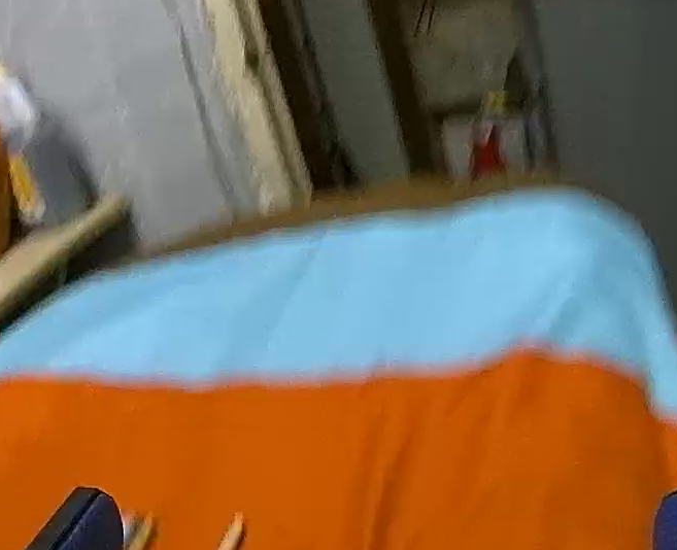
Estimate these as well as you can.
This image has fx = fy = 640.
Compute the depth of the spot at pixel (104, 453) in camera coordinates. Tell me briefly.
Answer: Looks like 13.1 inches.
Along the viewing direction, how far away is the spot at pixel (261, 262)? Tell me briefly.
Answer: Approximately 18.4 inches.
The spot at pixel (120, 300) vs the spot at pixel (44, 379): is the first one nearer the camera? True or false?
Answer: False
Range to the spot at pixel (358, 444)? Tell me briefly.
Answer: Around 11.3 inches.
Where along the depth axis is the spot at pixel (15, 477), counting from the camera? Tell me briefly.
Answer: Roughly 13.1 inches from the viewpoint.
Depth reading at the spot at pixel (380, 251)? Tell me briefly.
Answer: Looks like 16.6 inches.
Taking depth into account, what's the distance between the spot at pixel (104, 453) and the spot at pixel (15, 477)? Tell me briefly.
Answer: About 2.6 inches apart.
